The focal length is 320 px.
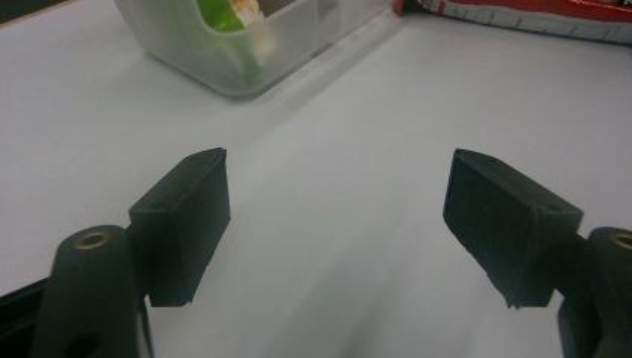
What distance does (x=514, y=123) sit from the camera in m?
0.206

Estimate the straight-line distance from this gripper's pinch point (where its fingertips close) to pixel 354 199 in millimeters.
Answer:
56

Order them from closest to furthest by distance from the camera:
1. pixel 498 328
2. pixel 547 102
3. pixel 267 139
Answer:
pixel 498 328 < pixel 267 139 < pixel 547 102

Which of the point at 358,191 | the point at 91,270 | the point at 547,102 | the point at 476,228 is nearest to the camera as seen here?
the point at 91,270

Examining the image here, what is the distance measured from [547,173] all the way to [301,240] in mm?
142

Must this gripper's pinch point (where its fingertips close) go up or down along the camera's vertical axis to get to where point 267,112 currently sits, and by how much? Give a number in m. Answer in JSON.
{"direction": "up", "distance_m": 0.050}

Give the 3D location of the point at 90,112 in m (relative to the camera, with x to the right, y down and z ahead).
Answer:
(-0.151, -0.044, 0.216)

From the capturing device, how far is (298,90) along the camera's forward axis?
0.230 metres

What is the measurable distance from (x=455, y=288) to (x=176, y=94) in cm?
21.0

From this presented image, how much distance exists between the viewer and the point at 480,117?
210mm

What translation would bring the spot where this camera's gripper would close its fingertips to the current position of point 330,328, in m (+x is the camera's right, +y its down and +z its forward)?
(-0.005, 0.053, 0.014)

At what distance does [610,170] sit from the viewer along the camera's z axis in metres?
0.178

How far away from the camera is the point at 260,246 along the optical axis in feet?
0.492

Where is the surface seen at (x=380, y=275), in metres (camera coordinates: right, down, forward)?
(0.029, 0.042, 0.141)

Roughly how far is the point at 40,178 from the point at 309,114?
0.521 feet

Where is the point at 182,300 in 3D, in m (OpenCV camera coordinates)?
(-0.032, 0.029, 0.077)

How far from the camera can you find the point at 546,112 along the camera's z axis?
21.2cm

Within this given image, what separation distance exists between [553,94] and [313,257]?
0.684ft

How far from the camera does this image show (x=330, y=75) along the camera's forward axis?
0.242 m

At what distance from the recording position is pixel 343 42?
272mm

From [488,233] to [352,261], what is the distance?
71 millimetres

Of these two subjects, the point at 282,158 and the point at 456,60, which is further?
the point at 456,60

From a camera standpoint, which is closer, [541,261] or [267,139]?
[541,261]

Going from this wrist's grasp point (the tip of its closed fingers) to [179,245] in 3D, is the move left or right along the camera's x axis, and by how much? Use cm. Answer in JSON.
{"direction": "left", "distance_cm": 4.1}

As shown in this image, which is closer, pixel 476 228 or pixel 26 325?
pixel 26 325

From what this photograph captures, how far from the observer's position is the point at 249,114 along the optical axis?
213 mm

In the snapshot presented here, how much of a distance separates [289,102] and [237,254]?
115 mm
